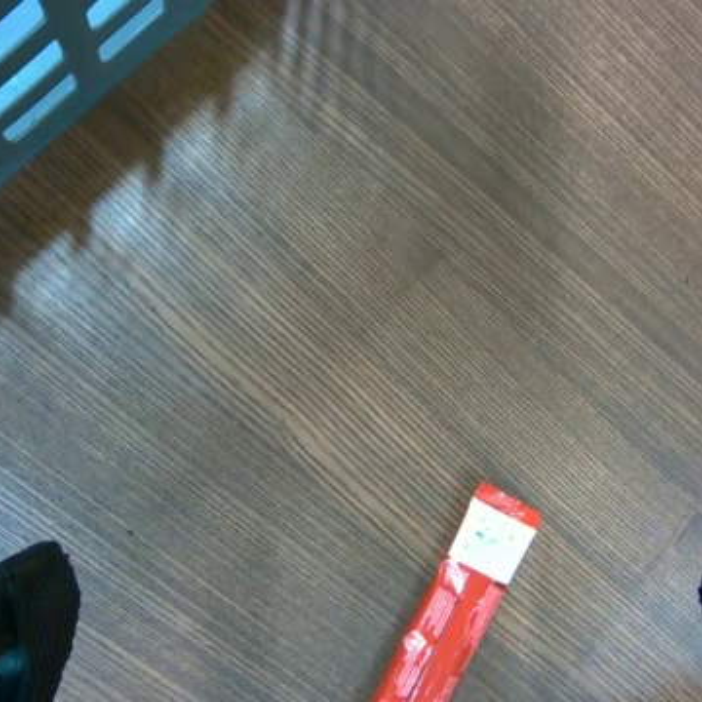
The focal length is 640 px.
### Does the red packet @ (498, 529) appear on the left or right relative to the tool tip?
Hmm, right.

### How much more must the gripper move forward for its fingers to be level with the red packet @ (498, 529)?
Approx. 130 millimeters.

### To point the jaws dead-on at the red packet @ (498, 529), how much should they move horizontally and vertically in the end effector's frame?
You'd move 44 millimeters to the right and 106 millimeters down.

